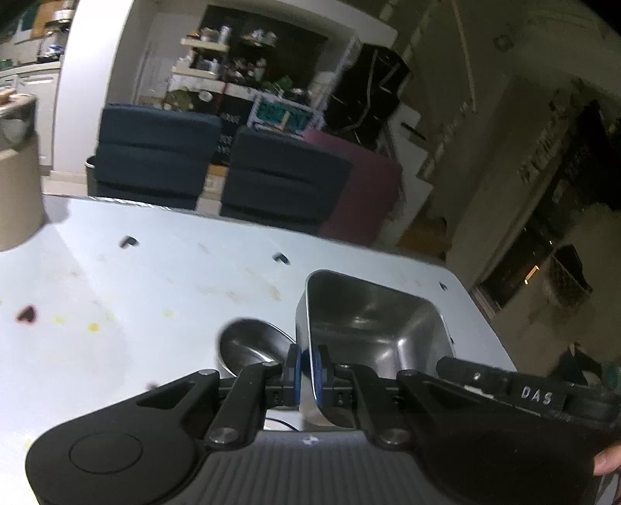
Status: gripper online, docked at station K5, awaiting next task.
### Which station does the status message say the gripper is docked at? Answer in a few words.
Station K5

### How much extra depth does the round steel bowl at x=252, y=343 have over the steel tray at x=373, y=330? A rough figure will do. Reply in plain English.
It's 103 mm deeper.

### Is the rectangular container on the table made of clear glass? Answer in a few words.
No, it's shiny metal.

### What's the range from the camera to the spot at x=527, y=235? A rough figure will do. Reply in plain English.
Estimated at 2034 mm.

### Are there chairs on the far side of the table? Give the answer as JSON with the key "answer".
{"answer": "yes"}

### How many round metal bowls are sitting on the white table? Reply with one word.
One

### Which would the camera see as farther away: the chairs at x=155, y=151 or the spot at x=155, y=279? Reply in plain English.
That would be the chairs.

